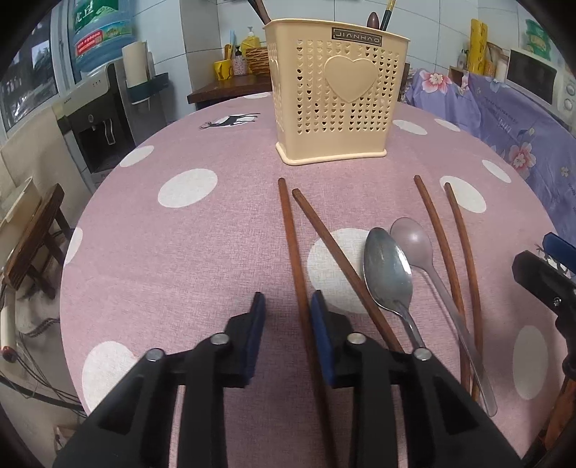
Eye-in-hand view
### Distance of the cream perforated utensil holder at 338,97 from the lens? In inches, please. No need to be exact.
About 7 in from the camera.

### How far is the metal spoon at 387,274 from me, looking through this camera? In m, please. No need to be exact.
Looks like 0.12 m.

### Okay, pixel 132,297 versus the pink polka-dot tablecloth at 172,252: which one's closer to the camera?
Pixel 132,297, it seems.

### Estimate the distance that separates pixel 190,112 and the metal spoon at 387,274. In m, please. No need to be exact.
Close to 0.96 m.

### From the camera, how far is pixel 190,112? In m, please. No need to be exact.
Looks like 0.75 m.

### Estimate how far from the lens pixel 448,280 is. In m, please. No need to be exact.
Approximately 0.13 m.

